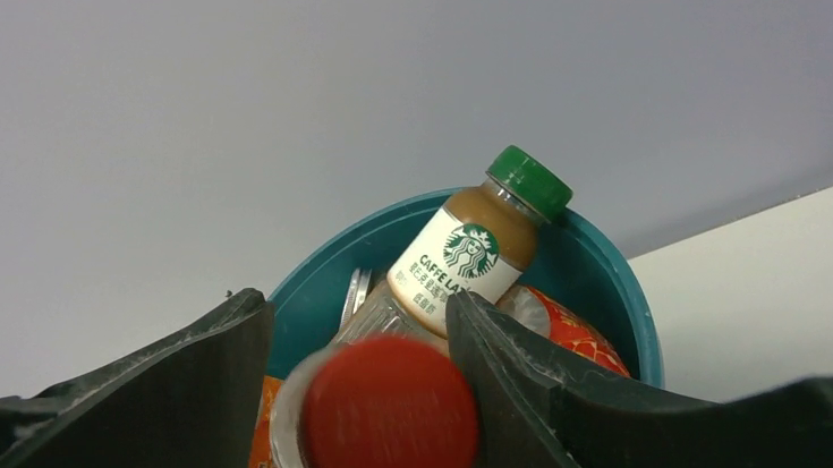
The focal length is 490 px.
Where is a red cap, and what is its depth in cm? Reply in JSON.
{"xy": [390, 420], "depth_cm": 9.4}
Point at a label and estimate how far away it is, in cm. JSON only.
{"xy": [450, 262], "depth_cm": 23.3}
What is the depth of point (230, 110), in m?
0.43
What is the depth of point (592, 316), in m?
0.24
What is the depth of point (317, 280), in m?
0.34
